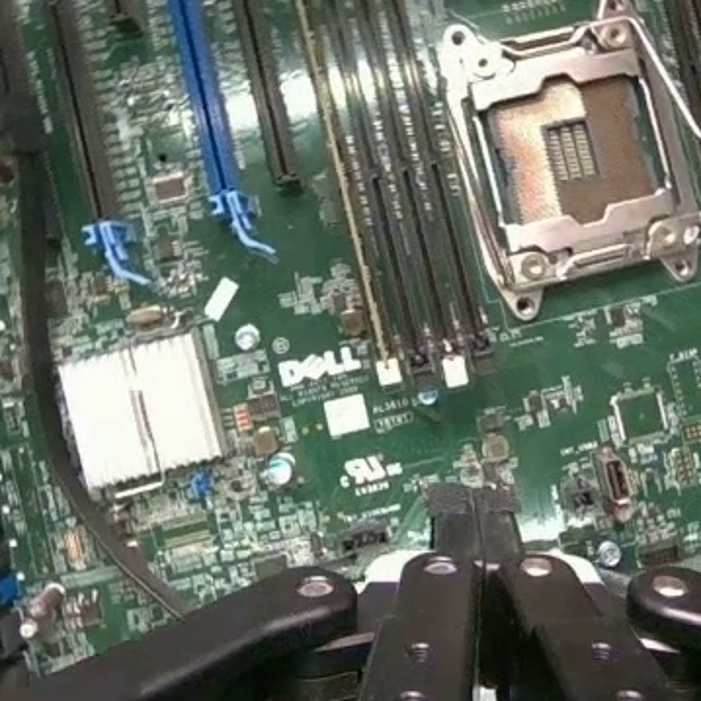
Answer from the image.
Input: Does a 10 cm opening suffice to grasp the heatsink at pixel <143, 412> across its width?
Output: yes
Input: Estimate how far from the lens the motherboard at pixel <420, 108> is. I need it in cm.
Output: roughly 26.0 cm
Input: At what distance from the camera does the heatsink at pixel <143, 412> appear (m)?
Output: roughly 0.244 m
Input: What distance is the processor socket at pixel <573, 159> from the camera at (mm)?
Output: roughly 262 mm
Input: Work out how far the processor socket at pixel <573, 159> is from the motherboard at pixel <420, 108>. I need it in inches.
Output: roughly 2.1 in
